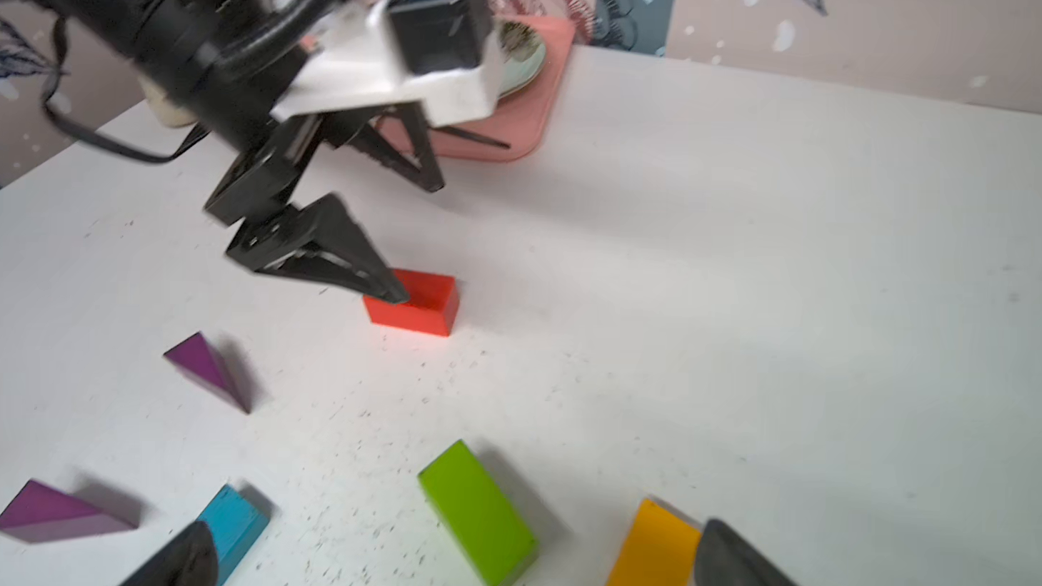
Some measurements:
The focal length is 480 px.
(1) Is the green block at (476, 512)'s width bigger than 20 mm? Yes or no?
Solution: Yes
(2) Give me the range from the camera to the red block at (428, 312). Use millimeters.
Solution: 318 mm
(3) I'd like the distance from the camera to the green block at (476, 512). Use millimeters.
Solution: 234 mm
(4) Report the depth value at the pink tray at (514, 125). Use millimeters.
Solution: 479 mm
